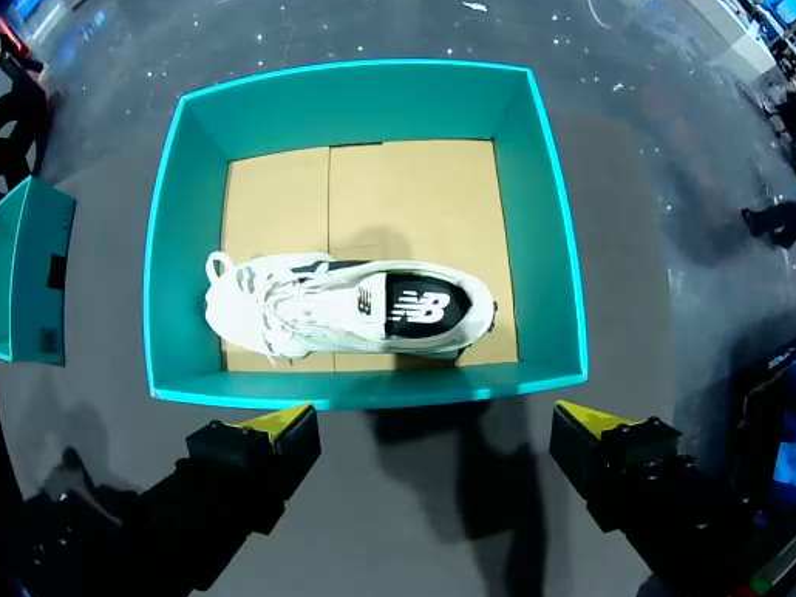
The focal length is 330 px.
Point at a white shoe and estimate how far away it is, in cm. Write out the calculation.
Pixel: (343, 307)
Edge pixels: (350, 262), (350, 353)
Size in the image = 353 - 262 = 91 px
Actual size ~ 7.6 cm
Depth = focal length * actual size / size in the image = 330 * 7.6 / 91 = 27.6 cm
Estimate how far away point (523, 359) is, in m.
0.356
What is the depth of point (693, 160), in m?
0.478
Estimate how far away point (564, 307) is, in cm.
25.8
